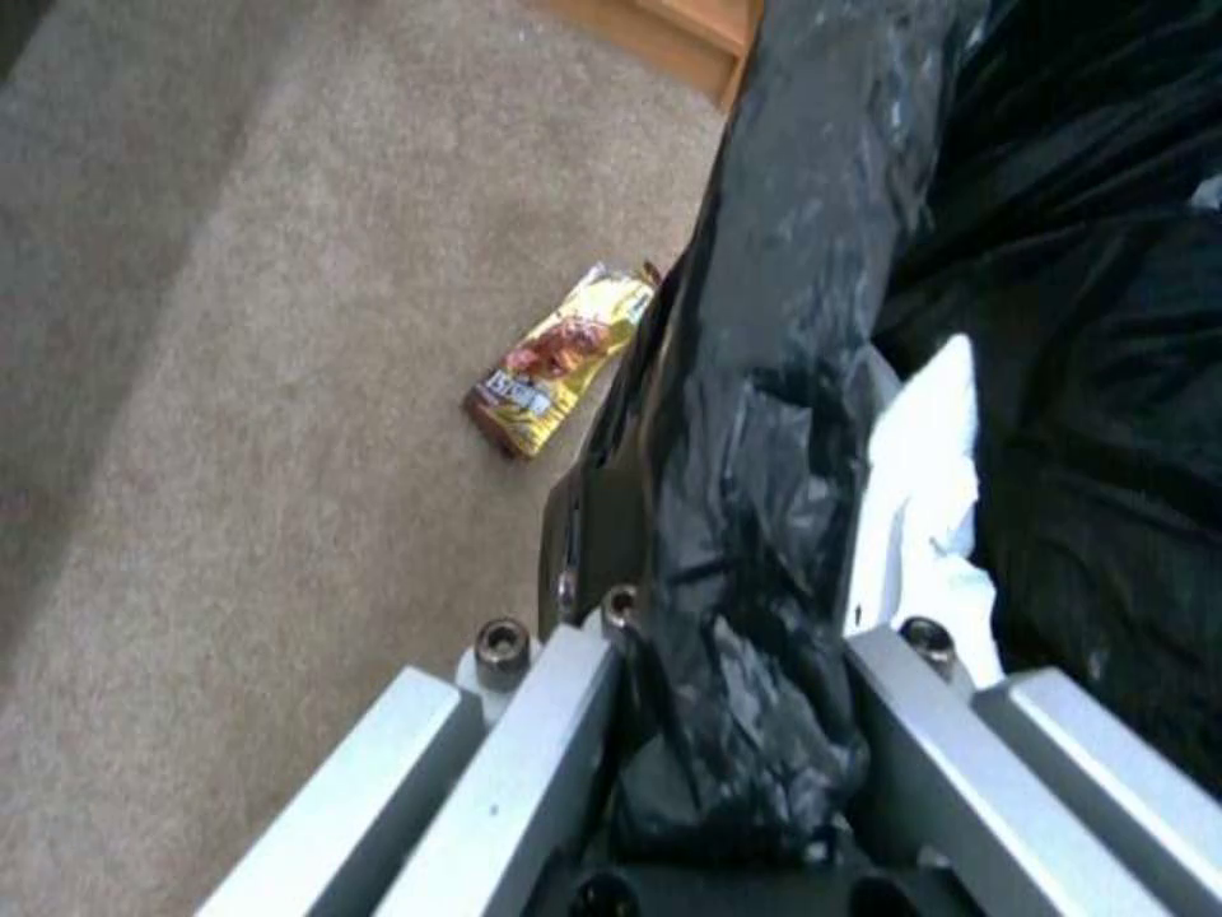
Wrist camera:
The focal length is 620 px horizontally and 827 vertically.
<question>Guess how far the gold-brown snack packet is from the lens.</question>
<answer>~55.8 cm</answer>
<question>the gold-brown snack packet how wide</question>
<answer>~6.8 cm</answer>
